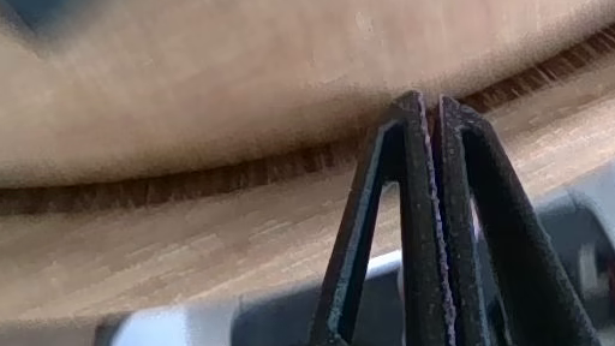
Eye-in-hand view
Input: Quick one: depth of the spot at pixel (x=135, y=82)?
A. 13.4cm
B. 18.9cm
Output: A. 13.4cm
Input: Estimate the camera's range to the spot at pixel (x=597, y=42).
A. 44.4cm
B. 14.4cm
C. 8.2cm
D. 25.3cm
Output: B. 14.4cm
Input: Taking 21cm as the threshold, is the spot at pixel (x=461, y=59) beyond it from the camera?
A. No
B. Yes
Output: A. No
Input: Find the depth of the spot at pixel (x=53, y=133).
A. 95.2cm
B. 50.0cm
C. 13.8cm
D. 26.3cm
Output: C. 13.8cm
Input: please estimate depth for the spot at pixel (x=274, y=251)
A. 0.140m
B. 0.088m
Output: A. 0.140m
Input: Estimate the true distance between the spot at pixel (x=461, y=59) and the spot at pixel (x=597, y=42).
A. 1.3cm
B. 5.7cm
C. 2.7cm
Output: C. 2.7cm
